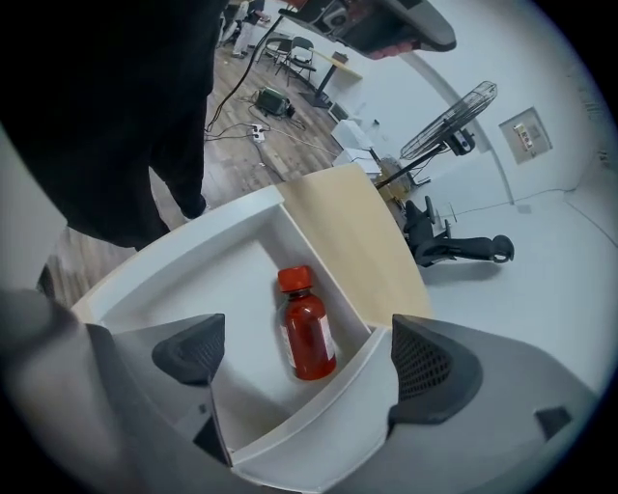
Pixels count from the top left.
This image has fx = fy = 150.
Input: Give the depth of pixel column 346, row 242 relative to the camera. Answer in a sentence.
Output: Along the camera's viewing axis, pixel column 346, row 242 is 9.0 inches out.
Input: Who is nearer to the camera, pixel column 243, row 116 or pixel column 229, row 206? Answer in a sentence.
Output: Of pixel column 229, row 206 and pixel column 243, row 116, the one nearer the lens is pixel column 229, row 206.
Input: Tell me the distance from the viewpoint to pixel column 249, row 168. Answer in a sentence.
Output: The range from the camera to pixel column 249, row 168 is 40.3 inches.
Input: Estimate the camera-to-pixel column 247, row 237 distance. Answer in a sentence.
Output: Pixel column 247, row 237 has a depth from the camera of 5.8 inches.
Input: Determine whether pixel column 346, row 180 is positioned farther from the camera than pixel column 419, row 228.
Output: no
